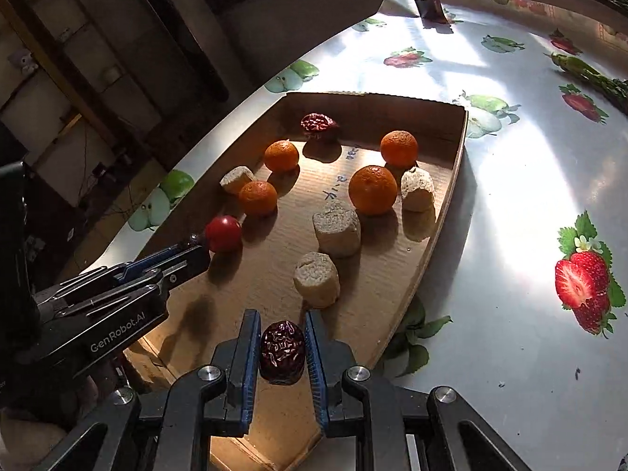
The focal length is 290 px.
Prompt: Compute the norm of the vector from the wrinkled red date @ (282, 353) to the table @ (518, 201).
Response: Around 0.203 metres.

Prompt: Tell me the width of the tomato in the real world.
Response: Around 0.031 metres.

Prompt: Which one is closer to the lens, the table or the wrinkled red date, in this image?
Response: The wrinkled red date.

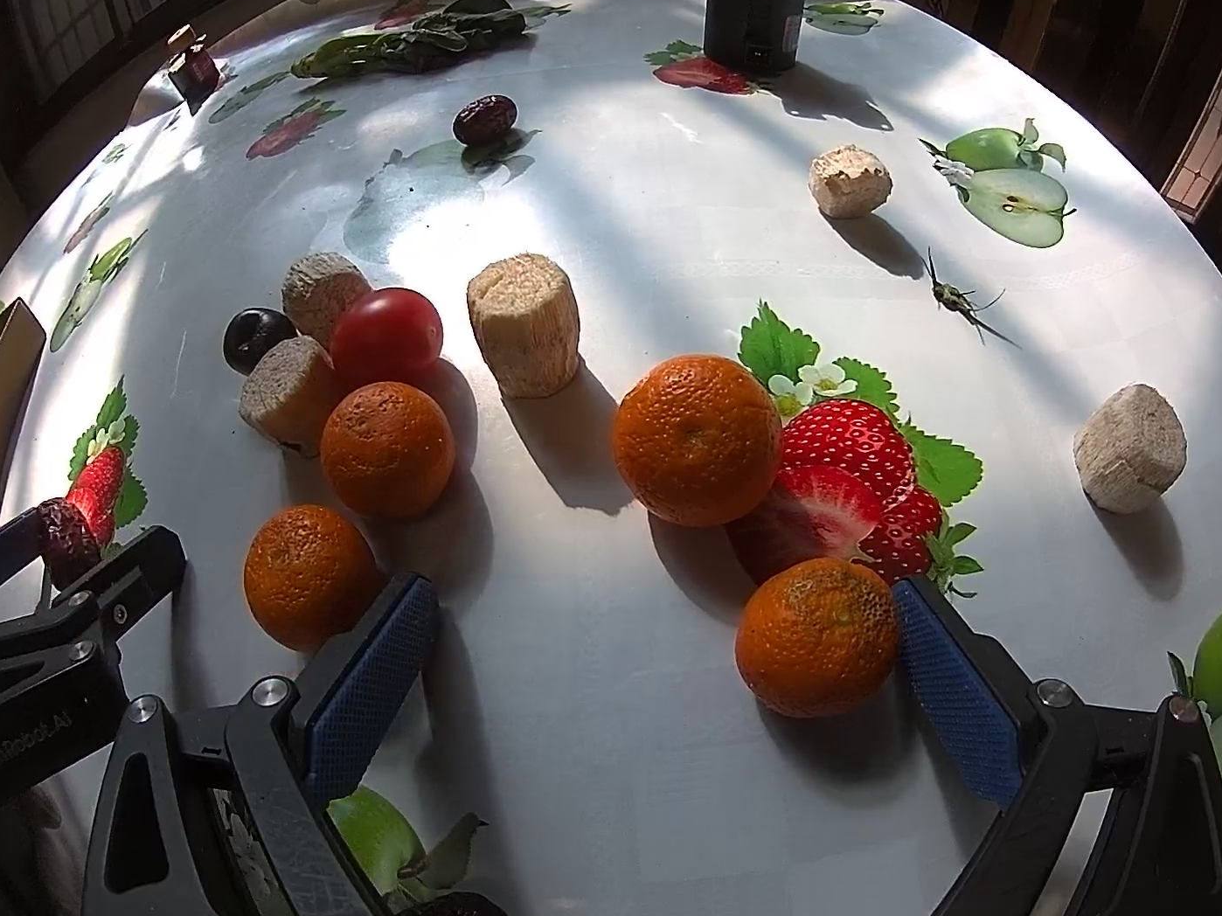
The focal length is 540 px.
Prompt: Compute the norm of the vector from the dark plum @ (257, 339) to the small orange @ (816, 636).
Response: Around 0.166 metres.

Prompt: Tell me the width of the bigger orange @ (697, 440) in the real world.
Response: Around 0.034 metres.

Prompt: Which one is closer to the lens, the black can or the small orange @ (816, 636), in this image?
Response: The small orange.

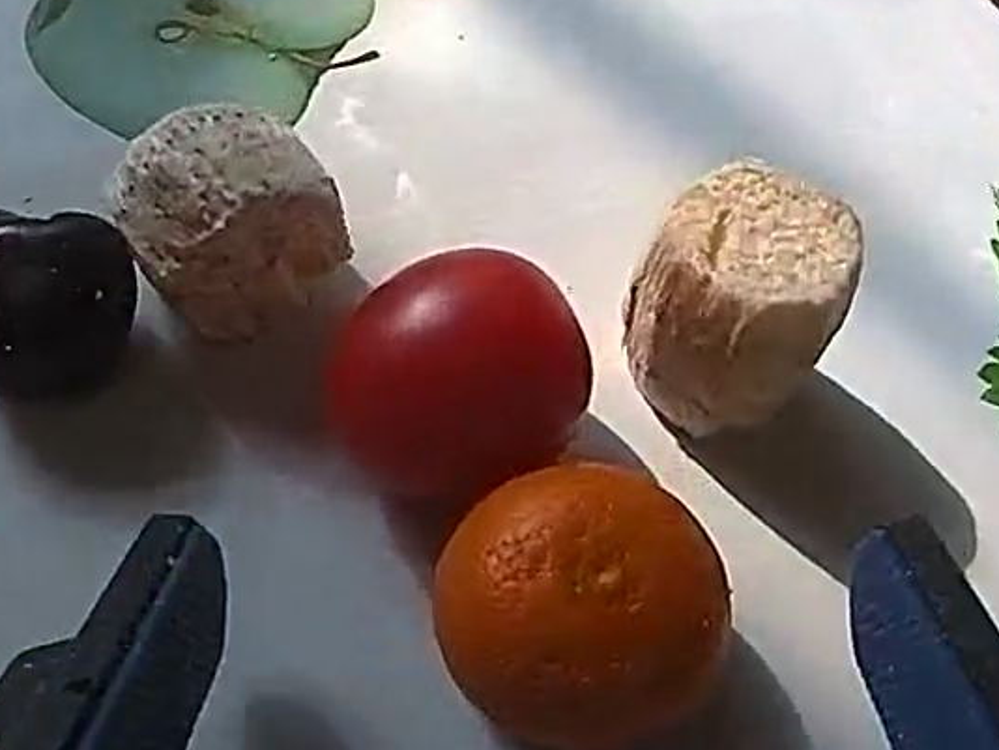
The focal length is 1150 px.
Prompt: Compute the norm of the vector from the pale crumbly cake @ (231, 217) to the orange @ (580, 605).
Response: Around 0.062 metres.

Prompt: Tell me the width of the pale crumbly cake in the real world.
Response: Around 0.026 metres.

